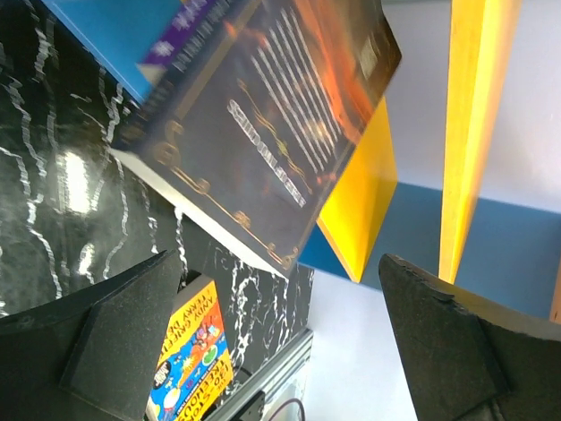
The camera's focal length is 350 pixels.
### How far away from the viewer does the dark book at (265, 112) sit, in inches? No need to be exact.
The dark book at (265, 112) appears at a camera distance of 7 in.

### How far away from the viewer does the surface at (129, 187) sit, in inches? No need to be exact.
The surface at (129, 187) appears at a camera distance of 13 in.

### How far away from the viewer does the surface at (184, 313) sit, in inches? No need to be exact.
The surface at (184, 313) appears at a camera distance of 16 in.

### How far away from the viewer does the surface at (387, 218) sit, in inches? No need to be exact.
The surface at (387, 218) appears at a camera distance of 24 in.

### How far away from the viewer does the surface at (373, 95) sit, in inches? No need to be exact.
The surface at (373, 95) appears at a camera distance of 11 in.

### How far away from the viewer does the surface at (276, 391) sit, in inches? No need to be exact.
The surface at (276, 391) appears at a camera distance of 29 in.

